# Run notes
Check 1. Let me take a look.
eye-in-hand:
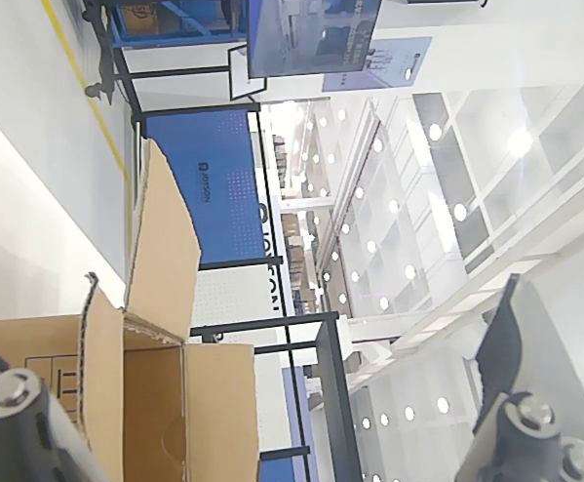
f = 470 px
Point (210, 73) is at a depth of 3.37 metres.
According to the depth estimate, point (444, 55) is 3.54 metres from the camera.
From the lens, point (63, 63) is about 2.44 metres away.
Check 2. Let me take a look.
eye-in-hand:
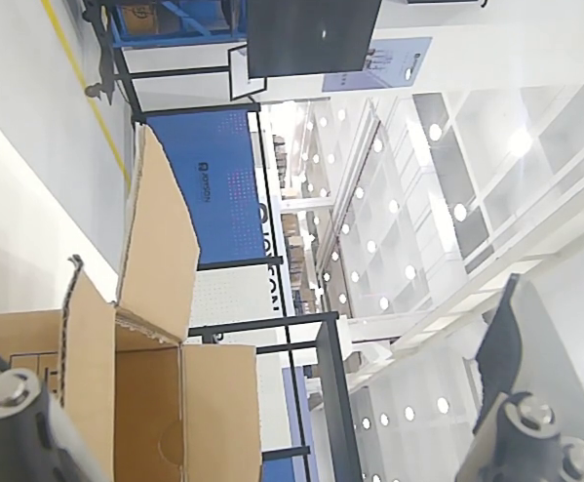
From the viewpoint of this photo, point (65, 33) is 2.46 metres away.
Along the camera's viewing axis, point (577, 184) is 4.39 metres out.
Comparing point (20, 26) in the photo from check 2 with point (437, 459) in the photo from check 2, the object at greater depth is point (437, 459) in the photo from check 2.
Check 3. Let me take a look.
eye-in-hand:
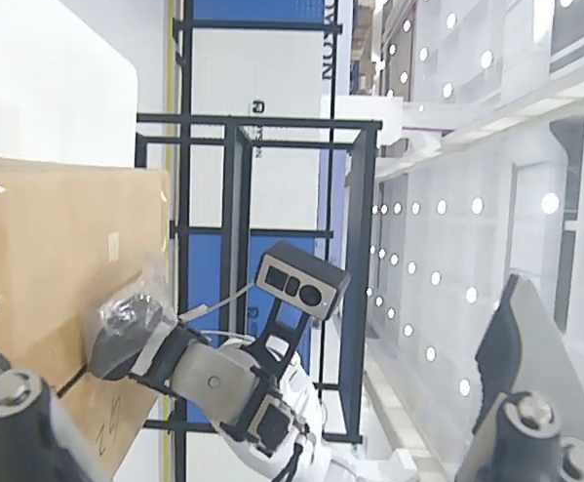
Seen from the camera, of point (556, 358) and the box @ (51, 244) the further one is the box @ (51, 244).
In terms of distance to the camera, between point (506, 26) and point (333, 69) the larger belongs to point (506, 26).
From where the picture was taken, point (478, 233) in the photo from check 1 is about 5.59 metres away.
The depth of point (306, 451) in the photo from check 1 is 3.06 metres.
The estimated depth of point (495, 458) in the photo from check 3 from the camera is 0.07 metres.
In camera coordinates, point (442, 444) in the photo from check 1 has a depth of 6.03 metres.
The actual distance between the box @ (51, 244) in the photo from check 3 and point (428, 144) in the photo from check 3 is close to 6.28 metres.
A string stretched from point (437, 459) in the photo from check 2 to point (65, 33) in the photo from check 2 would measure 5.99 metres.
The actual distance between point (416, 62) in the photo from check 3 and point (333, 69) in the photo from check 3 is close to 2.89 metres.
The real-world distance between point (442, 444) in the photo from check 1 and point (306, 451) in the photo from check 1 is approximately 3.73 metres.
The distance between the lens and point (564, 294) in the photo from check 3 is 5.26 metres.
